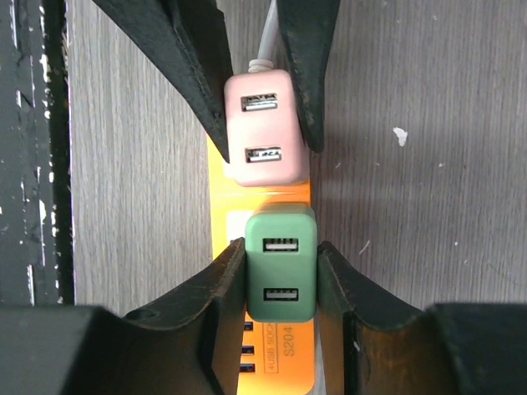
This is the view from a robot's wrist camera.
Prompt: With the gripper opened to 0.05 m, will the plug at (269,154) fit between the fingers?
Response: Yes.

Prompt: Straight-line distance, the plug at (269,154) to the orange power strip at (276,375)?
Response: Close to 0.114 m.

Prompt: how long is the plug at (269,154)
Response: Looks like 0.039 m.

